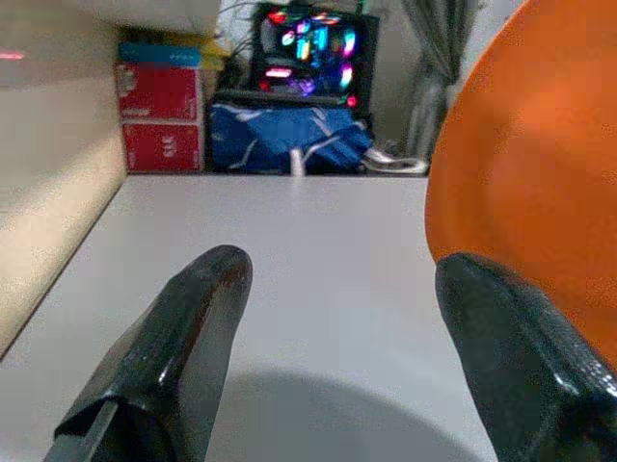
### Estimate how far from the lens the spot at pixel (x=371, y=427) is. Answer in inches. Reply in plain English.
In this image, the depth of the spot at pixel (x=371, y=427) is roughly 10.6 inches.

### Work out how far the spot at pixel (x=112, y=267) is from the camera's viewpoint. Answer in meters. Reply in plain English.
In camera coordinates, the spot at pixel (x=112, y=267) has a depth of 0.437 meters.

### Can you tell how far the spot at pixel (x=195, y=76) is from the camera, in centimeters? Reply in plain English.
The spot at pixel (x=195, y=76) sits 77.9 centimeters from the camera.

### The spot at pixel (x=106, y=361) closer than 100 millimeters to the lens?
Yes

